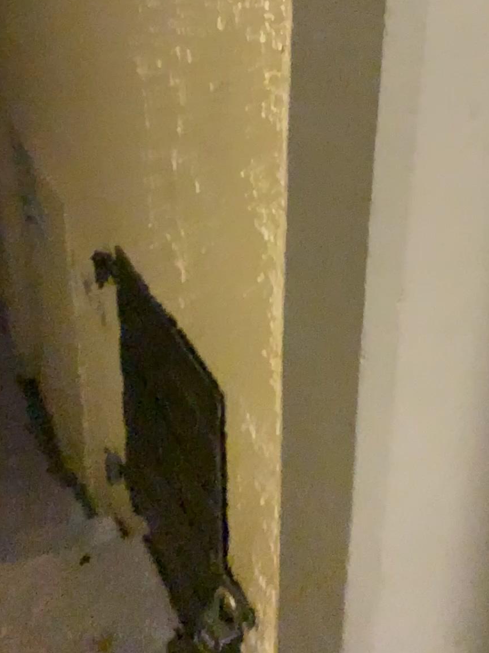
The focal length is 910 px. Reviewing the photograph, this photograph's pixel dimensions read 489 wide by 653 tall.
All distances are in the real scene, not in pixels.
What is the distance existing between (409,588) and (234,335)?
0.42 meters

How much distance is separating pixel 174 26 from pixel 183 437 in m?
0.75

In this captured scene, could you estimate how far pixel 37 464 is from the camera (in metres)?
3.65

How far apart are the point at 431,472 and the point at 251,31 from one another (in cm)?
55

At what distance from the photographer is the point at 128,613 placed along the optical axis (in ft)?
6.15

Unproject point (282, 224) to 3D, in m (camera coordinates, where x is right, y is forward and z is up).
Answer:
(0.04, 1.07, 0.12)

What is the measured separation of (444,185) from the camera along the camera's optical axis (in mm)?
858

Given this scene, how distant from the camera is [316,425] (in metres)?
1.07

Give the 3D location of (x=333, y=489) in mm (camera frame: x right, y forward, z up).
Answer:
(104, 1082, -190)

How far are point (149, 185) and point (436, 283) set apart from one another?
0.84 metres

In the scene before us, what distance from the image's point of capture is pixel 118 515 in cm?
252

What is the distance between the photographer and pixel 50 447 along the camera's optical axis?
3888 millimetres

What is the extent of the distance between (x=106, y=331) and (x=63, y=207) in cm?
63

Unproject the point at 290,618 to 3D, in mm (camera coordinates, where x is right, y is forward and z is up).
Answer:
(60, 1230, -384)

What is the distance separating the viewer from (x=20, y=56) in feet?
9.07

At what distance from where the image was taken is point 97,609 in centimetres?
189

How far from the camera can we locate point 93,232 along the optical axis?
2.24 metres
